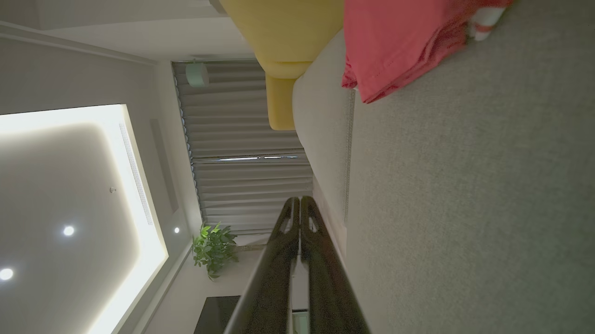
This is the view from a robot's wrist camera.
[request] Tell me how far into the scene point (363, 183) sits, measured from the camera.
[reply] 30.8 cm
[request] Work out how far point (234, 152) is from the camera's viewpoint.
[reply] 372.2 cm
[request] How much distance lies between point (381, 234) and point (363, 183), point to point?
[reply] 8.0 cm
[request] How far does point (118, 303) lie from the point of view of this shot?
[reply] 249.9 cm
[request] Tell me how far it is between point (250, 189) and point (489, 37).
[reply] 397.8 cm
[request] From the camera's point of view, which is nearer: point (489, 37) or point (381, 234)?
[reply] point (489, 37)
